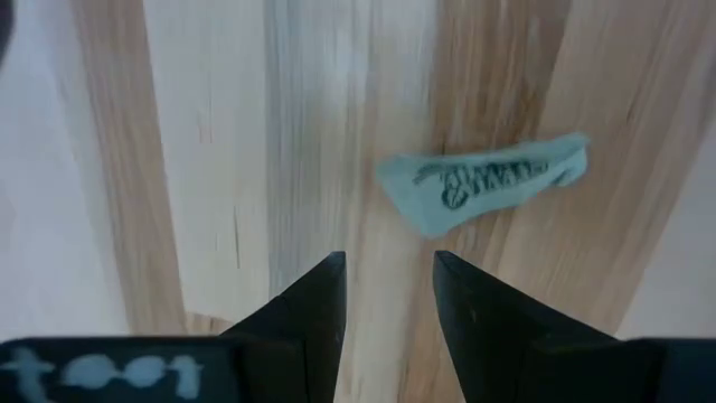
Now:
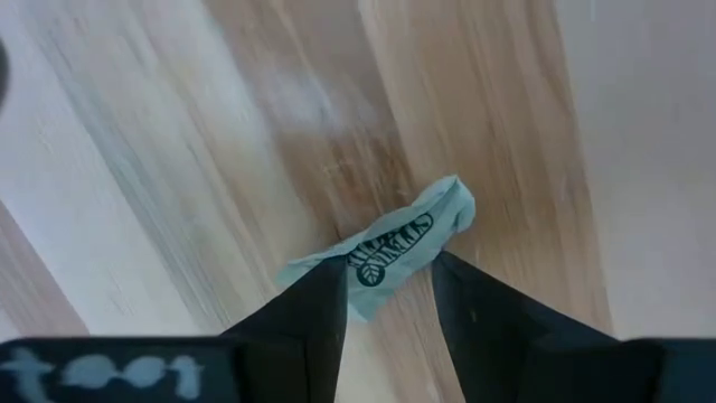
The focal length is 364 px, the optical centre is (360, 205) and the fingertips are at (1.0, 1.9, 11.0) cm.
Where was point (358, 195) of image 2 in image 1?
[480, 123]
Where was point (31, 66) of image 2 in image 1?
out of view
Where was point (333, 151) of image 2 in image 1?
[482, 76]
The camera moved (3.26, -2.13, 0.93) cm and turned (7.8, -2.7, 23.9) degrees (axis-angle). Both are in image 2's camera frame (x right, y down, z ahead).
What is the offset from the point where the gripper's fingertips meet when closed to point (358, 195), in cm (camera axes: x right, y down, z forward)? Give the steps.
Match in image 1: (480, 123)
Lens distortion: small
Without the rotation = (480, 123) rotated by (-7.8, 2.7, -23.9) degrees = (462, 128)
Parallax in x = 462 − 358 = 104 px
Pixels from centre = 462 − 360 = 102 px
Depth = (focal length × move right − pixels from centre × move ahead) / parallax = (364 × 3.26 − 102 × 0.93) / 104 = (1186.64 − 94.86) / 104 = 1091.78 / 104 = 10.5 cm
Right of the camera = (x − centre x) × depth / focal length = (358 − 360) × 10.5 / 364 = -0.1 cm
Down from the camera = (y − centre y) × depth / focal length = (195 − 205) × 10.5 / 364 = -0.3 cm
Offset = (right, down, depth) − fingertips = (-0.1, -0.3, 10.5) − (1.0, 1.9, 11.0) = (-1.1, -2.2, -0.5) cm
Between the fingers? no
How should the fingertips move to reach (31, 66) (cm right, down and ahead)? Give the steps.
Match in image 1: out of view, so can't triangulate
Depth ≈ 10.3 cm
Right of the camera = (x − centre x) × depth / focal length = (31 − 360) × 10.3 / 364 = -9.3 cm
Down from the camera = (y − centre y) × depth / focal length = (66 − 205) × 10.3 / 364 = -3.9 cm
Offset = (right, down, depth) − fingertips = (-9.3, -3.9, 10.3) − (1.0, 1.9, 11.0) = (-10.3, -5.8, -0.7) cm
Between the fingers? no
